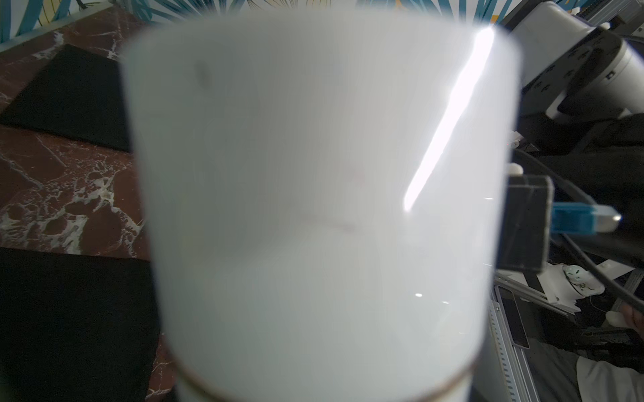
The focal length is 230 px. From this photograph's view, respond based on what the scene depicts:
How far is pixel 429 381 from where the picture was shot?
0.218ft

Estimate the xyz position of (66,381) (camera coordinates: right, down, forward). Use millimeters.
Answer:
(-288, 192, 254)

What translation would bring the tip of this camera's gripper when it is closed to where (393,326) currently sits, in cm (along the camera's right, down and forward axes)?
(1.8, -2.1, -3.9)

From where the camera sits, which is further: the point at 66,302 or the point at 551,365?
the point at 551,365

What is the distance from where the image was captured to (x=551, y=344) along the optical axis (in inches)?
29.63

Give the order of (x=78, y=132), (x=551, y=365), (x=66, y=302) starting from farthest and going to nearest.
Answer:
(x=551, y=365) > (x=78, y=132) > (x=66, y=302)

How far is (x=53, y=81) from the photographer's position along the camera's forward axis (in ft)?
1.314

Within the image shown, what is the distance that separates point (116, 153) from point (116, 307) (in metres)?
0.250

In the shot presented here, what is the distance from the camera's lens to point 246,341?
0.200 feet

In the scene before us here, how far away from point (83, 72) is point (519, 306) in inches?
49.84

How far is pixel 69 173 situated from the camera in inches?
13.92

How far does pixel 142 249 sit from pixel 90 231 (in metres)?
0.071

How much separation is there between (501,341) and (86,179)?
0.965m

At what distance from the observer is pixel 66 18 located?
49.6 cm

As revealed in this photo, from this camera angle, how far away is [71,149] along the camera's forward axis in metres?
0.371

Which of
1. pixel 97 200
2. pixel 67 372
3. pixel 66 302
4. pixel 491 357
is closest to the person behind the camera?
pixel 67 372

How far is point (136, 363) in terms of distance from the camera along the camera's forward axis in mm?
287

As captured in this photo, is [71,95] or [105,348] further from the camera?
[71,95]

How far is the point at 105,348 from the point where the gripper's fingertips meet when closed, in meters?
0.348

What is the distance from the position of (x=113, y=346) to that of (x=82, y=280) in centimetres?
9.1

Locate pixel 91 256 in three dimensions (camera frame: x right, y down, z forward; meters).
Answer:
(-0.318, 0.073, 0.311)

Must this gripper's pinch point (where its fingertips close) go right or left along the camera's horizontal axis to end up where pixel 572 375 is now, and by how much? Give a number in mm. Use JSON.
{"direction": "right", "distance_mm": 794}

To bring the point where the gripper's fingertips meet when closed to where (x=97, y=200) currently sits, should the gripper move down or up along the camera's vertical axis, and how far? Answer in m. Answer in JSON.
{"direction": "up", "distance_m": 0.050}

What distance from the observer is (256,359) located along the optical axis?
61mm

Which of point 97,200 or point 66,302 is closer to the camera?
point 66,302

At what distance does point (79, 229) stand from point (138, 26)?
522 mm

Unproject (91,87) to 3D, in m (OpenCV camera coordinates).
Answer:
(-0.434, -0.200, 0.426)
